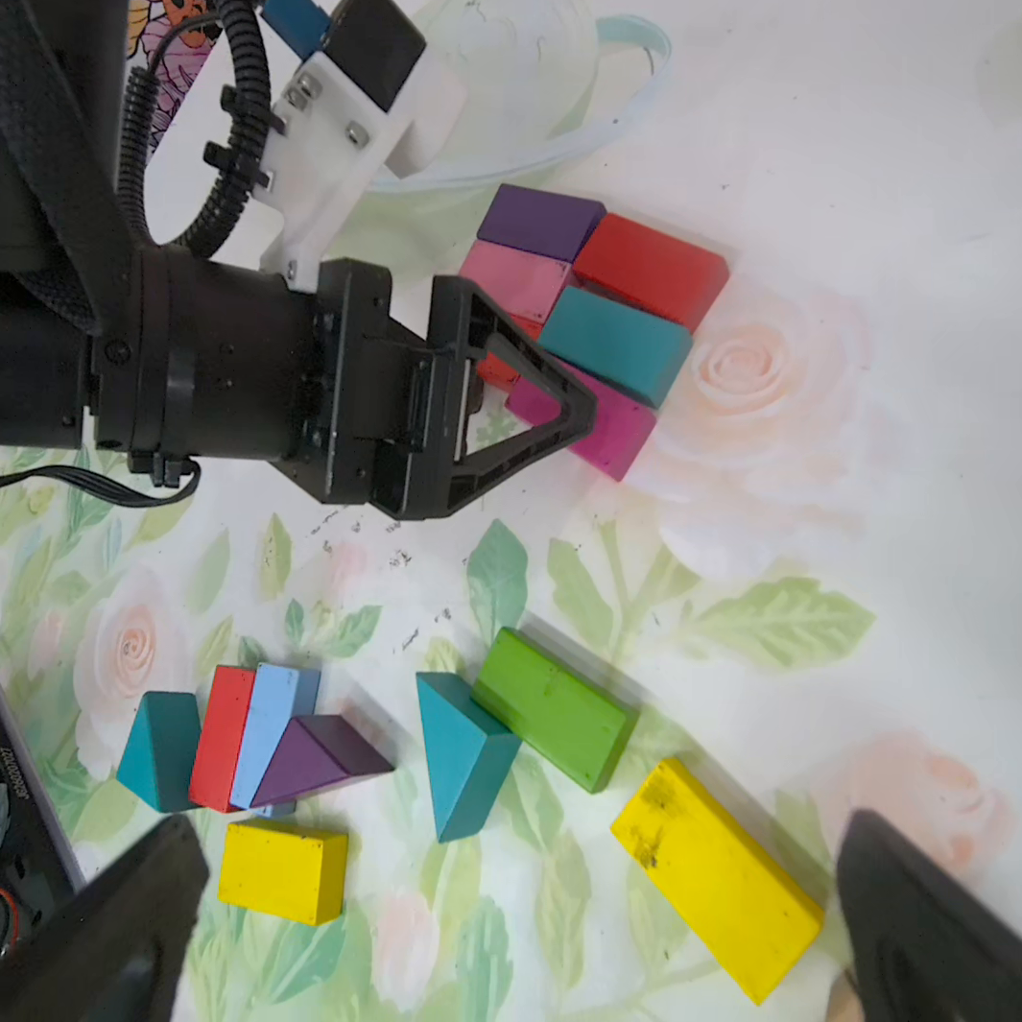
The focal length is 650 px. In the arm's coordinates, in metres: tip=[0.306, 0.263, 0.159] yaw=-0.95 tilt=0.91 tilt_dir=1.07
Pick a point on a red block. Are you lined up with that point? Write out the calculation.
Red block: at (639, 264)
Where the gripper would land, going straight down: (731, 766)
Error right in the image ≈ -0.018 m
Error up in the image ≈ 0.184 m
Image right, in the arm's axes = (cos(yaw), sin(yaw)) = (cos(-0.95), sin(-0.95)) = (0.582, -0.813)
Image up, in the arm's axes = (-sin(yaw), cos(yaw)) = (0.813, 0.582)
Move = error right × image right + error up × image up = -0.018 × (0.582, -0.813) + 0.184 × (0.813, 0.582) = (0.139, 0.122) m
Target = tip + move = (0.306, 0.263) + (0.139, 0.122) = (0.445, 0.385) m
Length of the move = √(0.139² + 0.122²) = 0.185 m
Lined up (within 0.02 m)? 0.185 ≥ 0.02, so no
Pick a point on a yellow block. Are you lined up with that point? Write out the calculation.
Yellow block: at (728, 888)
Where the gripper would land, going straight down: (731, 766)
Error right in the image ≈ -0.001 m
Error up in the image ≈ -0.031 m
Image right, in the arm's axes = (cos(yaw), sin(yaw)) = (cos(-0.95), sin(-0.95)) = (0.582, -0.813)
Image up, in the arm's axes = (-sin(yaw), cos(yaw)) = (0.813, 0.582)
Move = error right × image right + error up × image up = -0.001 × (0.582, -0.813) + (-0.031) × (0.813, 0.582) = (-0.026, -0.017) m
Target = tip + move = (0.306, 0.263) + (-0.026, -0.017) = (0.280, 0.246) m
Length of the move = √((-0.026)² + (-0.017)²) = 0.031 m
Lined up (within 0.02 m)? 0.031 ≥ 0.02, so no
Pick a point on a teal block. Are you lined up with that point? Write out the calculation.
Teal block: at (472, 748)
Where the gripper would land, going straight down: (731, 766)
Error right in the image ≈ -0.085 m
Error up in the image ≈ 0.004 m
Image right, in the arm's axes = (cos(yaw), sin(yaw)) = (cos(-0.95), sin(-0.95)) = (0.582, -0.813)
Image up, in the arm's axes = (-sin(yaw), cos(yaw)) = (0.813, 0.582)
Move = error right × image right + error up × image up = -0.085 × (0.582, -0.813) + 0.004 × (0.813, 0.582) = (-0.046, 0.071) m
Target = tip + move = (0.306, 0.263) + (-0.046, 0.071) = (0.260, 0.334) m
Length of the move = √((-0.046)² + 0.071²) = 0.085 m
Lined up (within 0.02 m)? 0.085 ≥ 0.02, so no
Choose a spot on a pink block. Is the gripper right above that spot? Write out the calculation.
Pink block: at (606, 448)
Where the gripper would land, going straight down: (731, 766)
Error right in the image ≈ -0.039 m
Error up in the image ≈ 0.111 m
Image right, in the arm's axes = (cos(yaw), sin(yaw)) = (cos(-0.95), sin(-0.95)) = (0.582, -0.813)
Image up, in the arm's axes = (-sin(yaw), cos(yaw)) = (0.813, 0.582)
Move = error right × image right + error up × image up = -0.039 × (0.582, -0.813) + 0.111 × (0.813, 0.582) = (0.068, 0.096) m
Target = tip + move = (0.306, 0.263) + (0.068, 0.096) = (0.374, 0.359) m
Length of the move = √(0.068² + 0.096²) = 0.118 m
Lined up (within 0.02 m)? 0.118 ≥ 0.02, so no
